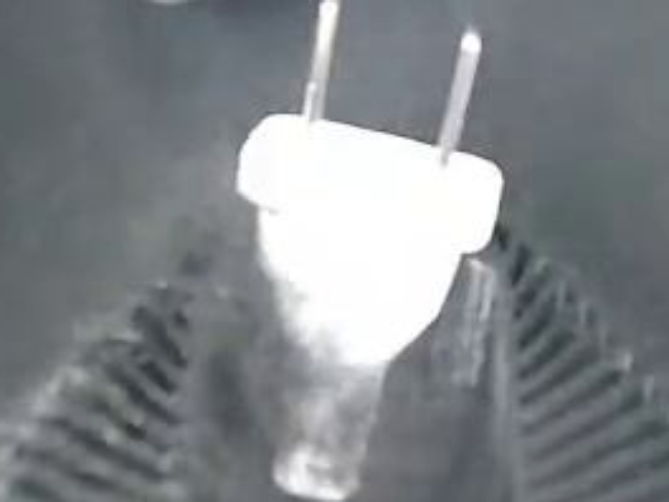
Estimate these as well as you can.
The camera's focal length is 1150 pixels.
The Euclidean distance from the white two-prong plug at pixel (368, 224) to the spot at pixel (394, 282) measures 6mm.
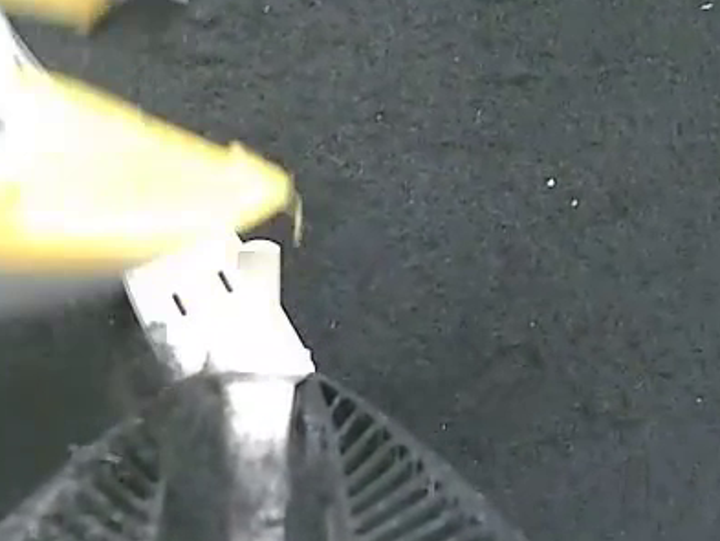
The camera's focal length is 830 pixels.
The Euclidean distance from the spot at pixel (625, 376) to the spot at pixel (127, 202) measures 176mm.
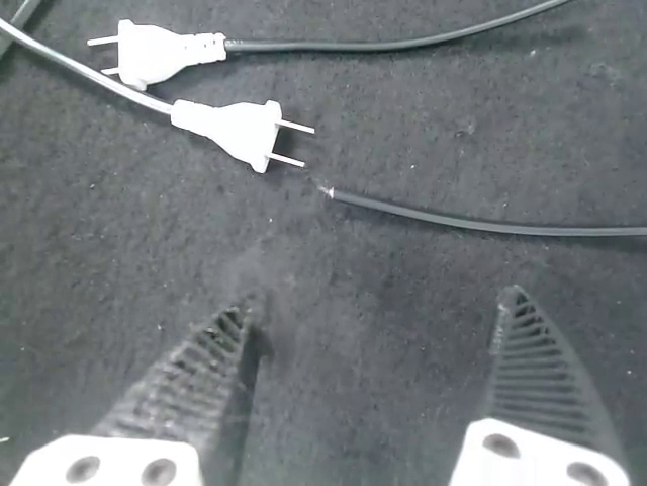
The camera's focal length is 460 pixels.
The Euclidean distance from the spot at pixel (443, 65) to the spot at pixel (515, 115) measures 32mm.
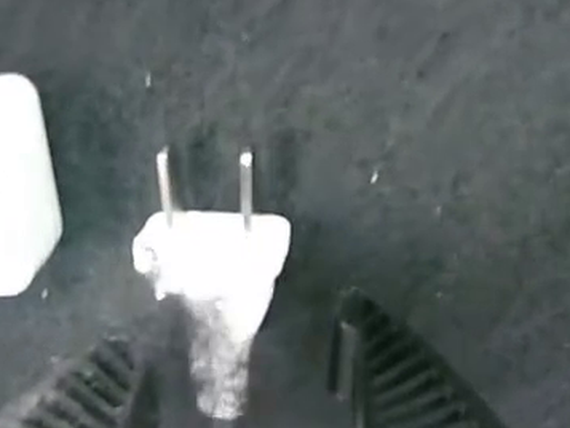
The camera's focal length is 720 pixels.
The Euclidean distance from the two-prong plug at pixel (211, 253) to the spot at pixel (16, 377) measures 50mm.
